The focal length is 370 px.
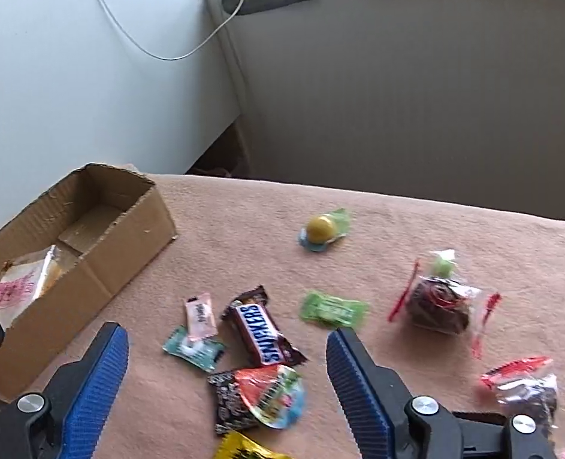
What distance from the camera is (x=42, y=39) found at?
1.256 feet

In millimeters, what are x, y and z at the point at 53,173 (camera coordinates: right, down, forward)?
(-322, -83, 448)

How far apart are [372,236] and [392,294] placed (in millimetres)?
65

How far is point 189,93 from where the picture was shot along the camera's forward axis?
0.699 m

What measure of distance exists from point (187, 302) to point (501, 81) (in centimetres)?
67.0

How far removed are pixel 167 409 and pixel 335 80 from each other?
2.265ft

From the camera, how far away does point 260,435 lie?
20.9 centimetres

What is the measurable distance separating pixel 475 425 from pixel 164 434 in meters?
0.210

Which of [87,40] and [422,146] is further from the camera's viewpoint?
[422,146]

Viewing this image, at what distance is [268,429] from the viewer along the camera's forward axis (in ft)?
0.696

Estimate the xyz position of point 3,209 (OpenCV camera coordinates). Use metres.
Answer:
(-0.359, -0.029, 0.380)

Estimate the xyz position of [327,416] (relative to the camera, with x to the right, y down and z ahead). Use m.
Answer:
(0.032, 0.119, 0.215)

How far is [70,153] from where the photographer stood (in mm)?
469

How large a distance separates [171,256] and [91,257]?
3.40 inches

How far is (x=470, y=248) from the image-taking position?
0.290 metres

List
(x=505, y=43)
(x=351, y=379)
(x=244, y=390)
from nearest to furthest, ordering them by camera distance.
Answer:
1. (x=351, y=379)
2. (x=244, y=390)
3. (x=505, y=43)

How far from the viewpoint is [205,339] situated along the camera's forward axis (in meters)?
0.268

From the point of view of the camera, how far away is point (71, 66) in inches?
17.30

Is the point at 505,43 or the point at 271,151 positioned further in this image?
the point at 271,151

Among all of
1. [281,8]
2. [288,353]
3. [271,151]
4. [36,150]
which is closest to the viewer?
[288,353]

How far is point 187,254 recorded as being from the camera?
0.348m

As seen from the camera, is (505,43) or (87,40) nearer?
(87,40)
